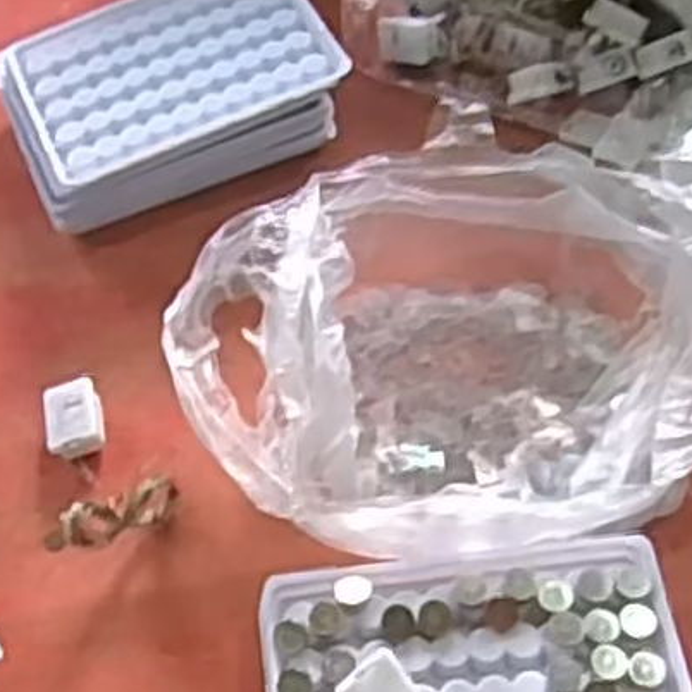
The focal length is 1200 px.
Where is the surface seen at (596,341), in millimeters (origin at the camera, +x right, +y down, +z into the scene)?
(99, -2, 476)

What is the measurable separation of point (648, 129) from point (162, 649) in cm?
29.1

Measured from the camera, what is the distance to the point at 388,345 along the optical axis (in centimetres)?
47.6

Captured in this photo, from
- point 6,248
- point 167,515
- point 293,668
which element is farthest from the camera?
point 6,248

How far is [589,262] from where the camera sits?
0.481 meters

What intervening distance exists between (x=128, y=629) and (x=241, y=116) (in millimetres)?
214

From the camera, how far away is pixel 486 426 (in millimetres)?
454

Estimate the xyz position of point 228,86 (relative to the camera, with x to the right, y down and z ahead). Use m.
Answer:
(-0.050, -0.109, 0.502)

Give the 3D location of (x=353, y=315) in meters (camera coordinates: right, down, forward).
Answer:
(0.003, -0.012, 0.481)

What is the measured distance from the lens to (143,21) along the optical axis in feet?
1.748

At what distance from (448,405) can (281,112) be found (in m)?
0.150

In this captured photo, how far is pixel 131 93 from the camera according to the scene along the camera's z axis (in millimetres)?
508

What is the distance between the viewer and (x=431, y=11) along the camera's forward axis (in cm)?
56.9

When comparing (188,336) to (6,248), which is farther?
(6,248)

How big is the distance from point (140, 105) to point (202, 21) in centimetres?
5.4

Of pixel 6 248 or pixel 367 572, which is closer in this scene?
pixel 367 572

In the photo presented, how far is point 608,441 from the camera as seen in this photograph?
43.0cm

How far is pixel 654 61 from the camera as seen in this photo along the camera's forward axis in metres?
0.523

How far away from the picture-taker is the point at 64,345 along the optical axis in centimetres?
48.1

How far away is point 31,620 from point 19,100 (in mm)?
225

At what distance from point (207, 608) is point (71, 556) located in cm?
5.5

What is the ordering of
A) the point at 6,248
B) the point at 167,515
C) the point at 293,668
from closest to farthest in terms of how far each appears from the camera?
the point at 293,668, the point at 167,515, the point at 6,248

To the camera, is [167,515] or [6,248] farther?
[6,248]
